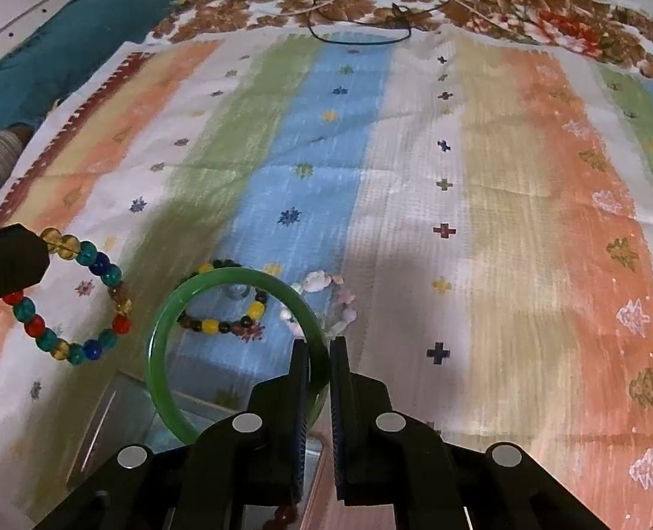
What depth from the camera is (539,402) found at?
21.6 centimetres

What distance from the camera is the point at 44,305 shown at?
12.04 inches

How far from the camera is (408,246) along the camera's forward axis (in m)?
0.304

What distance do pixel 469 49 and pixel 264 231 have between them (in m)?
0.469

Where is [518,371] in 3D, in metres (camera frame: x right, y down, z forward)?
(0.137, 0.076, 0.232)

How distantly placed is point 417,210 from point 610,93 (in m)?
0.465

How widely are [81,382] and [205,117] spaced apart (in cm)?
37.2

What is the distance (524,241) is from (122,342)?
359 mm

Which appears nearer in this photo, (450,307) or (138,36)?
(450,307)

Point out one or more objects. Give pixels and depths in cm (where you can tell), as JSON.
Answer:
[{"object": "green jade bangle", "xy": [158, 352]}, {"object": "striped cloth", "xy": [506, 231], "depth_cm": 30.1}]

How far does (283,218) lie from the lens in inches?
13.44

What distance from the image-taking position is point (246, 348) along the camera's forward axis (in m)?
0.271

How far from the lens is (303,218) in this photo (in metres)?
0.337

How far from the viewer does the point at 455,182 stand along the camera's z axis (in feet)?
1.113

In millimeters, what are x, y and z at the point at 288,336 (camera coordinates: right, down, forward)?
(-28, 54, 274)

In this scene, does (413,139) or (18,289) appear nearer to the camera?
(18,289)

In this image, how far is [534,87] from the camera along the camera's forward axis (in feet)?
1.440

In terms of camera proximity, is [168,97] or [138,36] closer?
[168,97]
